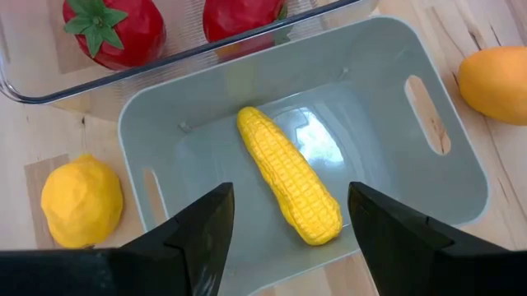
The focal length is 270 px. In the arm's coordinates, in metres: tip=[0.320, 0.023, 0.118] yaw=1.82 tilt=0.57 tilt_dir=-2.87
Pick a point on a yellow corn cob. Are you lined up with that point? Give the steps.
Yellow corn cob: at (310, 208)
Going straight down, the gripper lands at: (281, 202)
Offset right in the image ≈ 0.020 m
Offset up in the image ≈ -0.004 m
Image right, in the arm's axes = (cos(yaw), sin(yaw)) = (cos(1.82), sin(1.82)) = (-0.247, 0.969)
Image up, in the arm's axes = (-sin(yaw), cos(yaw)) = (-0.969, -0.247)
Move = offset right * image right + offset up * image up = 0.020 * (-0.247, 0.969) + (-0.004) * (-0.969, -0.247) = (-0.001, 0.020) m
Goal = tip + move = (0.320, 0.023) + (-0.001, 0.020) = (0.319, 0.043) m
Length of the move = sqrt((-0.001)^2 + 0.020^2) = 0.02002 m
Lined up (within 0.02 m)? 0.02002 >= 0.02, so no
